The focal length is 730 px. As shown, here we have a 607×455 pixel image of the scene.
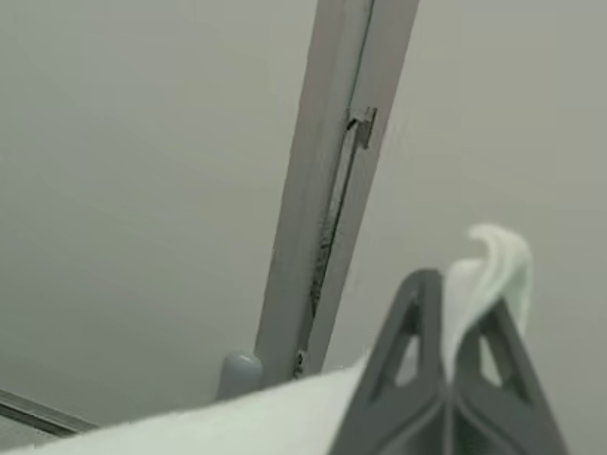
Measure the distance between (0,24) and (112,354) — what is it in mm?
294

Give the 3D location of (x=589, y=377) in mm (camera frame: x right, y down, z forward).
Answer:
(227, 120, 546)

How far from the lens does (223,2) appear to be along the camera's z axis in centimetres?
54.1

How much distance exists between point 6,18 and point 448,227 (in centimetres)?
36.9

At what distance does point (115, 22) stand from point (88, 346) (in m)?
0.299

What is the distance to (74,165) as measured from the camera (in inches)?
25.10

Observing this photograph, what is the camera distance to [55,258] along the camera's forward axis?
0.682 meters

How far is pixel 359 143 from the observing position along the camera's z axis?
0.546m

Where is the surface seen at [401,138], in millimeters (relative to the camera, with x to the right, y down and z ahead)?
(71, -66, 529)

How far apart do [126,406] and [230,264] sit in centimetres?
20.2

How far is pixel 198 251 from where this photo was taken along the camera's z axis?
633 millimetres

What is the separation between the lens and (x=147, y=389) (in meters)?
0.713

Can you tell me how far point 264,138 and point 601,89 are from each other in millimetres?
252

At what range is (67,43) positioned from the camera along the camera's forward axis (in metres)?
0.596

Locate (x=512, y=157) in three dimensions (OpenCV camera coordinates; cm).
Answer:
(14.8, -5.1, 50.4)

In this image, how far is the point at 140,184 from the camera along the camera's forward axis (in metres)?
0.624

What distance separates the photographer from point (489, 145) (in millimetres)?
507
